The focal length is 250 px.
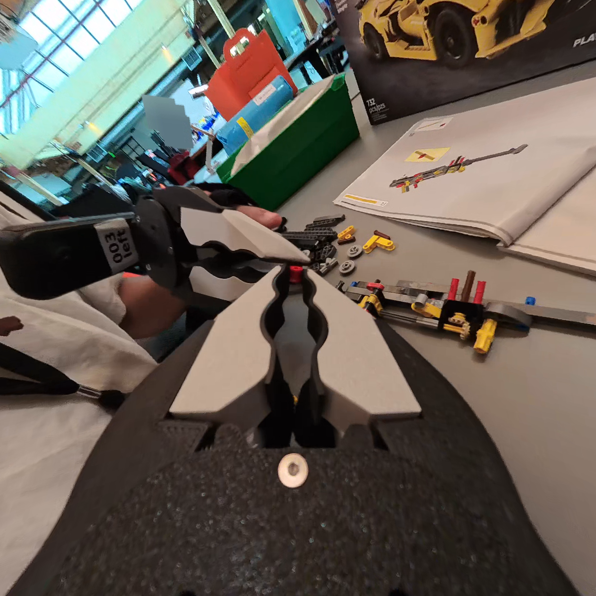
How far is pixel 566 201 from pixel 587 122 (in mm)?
85

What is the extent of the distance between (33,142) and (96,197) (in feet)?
18.618

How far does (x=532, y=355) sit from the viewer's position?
0.151 m

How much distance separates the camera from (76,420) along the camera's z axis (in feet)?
0.627

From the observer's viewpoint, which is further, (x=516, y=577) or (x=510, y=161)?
(x=510, y=161)

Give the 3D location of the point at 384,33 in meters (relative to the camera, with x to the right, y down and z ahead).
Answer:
(0.126, -0.387, 0.365)

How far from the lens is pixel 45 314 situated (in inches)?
8.96

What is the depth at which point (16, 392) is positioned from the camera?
0.573 ft

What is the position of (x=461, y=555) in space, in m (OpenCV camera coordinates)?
(0.026, 0.041, 0.040)

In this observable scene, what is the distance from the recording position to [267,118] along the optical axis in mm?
1077

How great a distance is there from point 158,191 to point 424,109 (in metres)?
0.446

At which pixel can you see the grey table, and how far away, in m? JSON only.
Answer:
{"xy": [483, 403], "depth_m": 0.151}

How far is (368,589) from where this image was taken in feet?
0.120

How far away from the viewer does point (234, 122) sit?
1.059 meters

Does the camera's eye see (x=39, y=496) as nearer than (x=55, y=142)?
Yes

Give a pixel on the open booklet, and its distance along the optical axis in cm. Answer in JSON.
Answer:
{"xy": [467, 180], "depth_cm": 25.4}

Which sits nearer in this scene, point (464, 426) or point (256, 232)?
point (464, 426)

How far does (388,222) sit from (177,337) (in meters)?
0.385

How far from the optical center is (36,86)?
4437 mm
